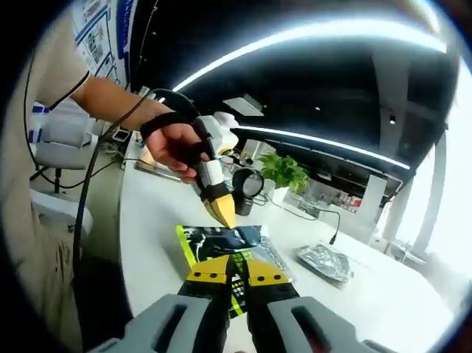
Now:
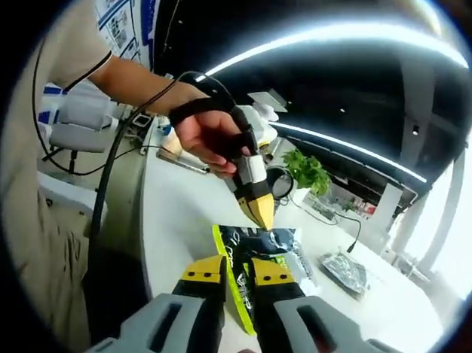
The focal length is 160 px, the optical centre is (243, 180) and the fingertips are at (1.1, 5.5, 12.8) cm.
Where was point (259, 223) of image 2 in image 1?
[222, 222]
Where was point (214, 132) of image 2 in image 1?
[177, 143]
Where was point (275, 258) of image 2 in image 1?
[241, 252]
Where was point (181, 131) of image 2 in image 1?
[150, 143]
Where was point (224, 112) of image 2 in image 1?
[185, 124]
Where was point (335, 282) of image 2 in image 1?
[313, 272]
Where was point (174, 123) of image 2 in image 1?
[144, 137]
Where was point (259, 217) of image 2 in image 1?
[221, 216]
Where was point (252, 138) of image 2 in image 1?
[210, 145]
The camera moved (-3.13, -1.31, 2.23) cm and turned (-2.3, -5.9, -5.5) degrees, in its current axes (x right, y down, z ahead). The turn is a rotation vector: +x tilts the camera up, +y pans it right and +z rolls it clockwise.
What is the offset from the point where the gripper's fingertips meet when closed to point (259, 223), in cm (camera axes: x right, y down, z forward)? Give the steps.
Match in image 1: (222, 222)
Lens distortion: small
With the camera's turn undone = (222, 222) rotated by (2.3, 5.9, 5.5) degrees = (235, 213)
Shift in x = 235 − 259 = -24 px
Pixels from centre = 235 − 243 = -8 px
Depth = (focal length × move right − pixels from centre × move ahead) ÷ shift = (160 × (-3.13) − (-8) × 2.23) ÷ (-24) = (-500.8 − (-17.84)) ÷ (-24) = -482.96 ÷ (-24) = 20.1 cm
Right of the camera = (x − centre x) × depth ÷ focal length = (259 − 243) × 20.1 ÷ 160 = 2.0 cm
Down from the camera = (y − centre y) × depth ÷ focal length = (223 − 180) × 20.1 ÷ 160 = 5.4 cm
Offset = (right, down, depth) − fingertips = (2.0, 5.4, 20.1) − (1.1, 5.5, 12.8) = (0.9, -0.1, 7.3) cm
Between the fingers? no
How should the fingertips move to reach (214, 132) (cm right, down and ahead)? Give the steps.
Match in image 1: (177, 143)
Lens distortion: too large to triangulate
Depth by eye ≈ 21.4 cm
Right of the camera ≈ -4.0 cm
Down from the camera ≈ -6.7 cm
Offset = (right, down, depth) − fingertips = (-4.0, -6.7, 21.4) − (1.1, 5.5, 12.8) = (-5.1, -12.2, 8.6) cm
Between the fingers? no
